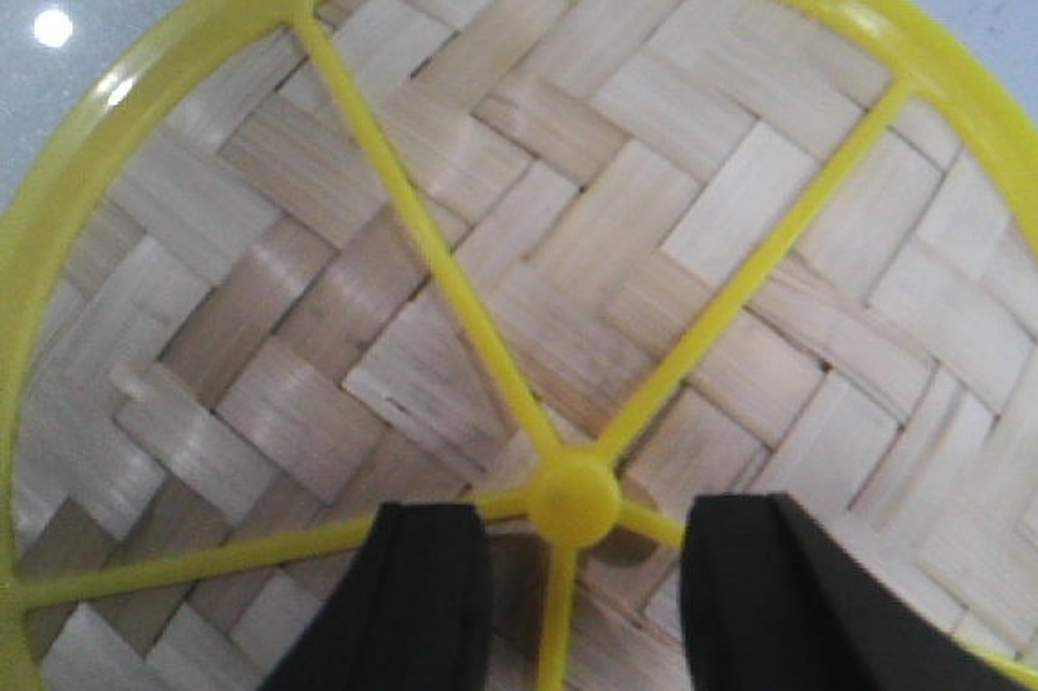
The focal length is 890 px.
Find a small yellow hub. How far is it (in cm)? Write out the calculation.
Pixel: (572, 491)
Edge pixels: (539, 465), (607, 533)
Size in the image = √((607 - 539)² + (533 - 465)²) = 96 px
Physical size ≈ 1.4 cm
Depth = focal length · physical size / size in the image = 890 · 1.4 / 96 = 13.0 cm
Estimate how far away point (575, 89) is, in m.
0.156
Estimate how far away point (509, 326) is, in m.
0.144
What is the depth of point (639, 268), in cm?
14.8
